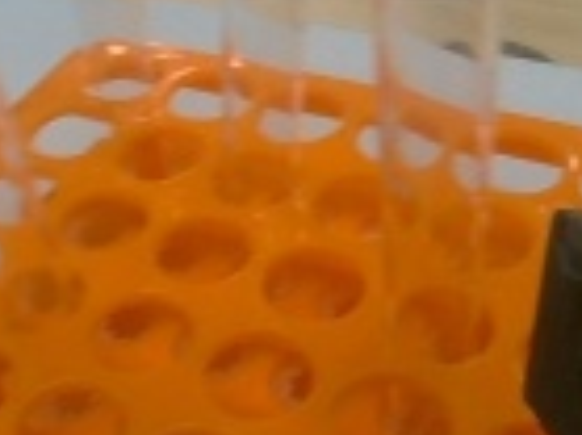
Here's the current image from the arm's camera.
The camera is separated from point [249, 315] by 158 millimetres.
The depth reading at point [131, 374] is 149 millimetres.
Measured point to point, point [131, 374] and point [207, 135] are 65 millimetres apart.
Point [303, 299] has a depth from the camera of 164 millimetres.
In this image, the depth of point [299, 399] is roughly 149 millimetres.
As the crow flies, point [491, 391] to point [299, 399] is 30 millimetres.
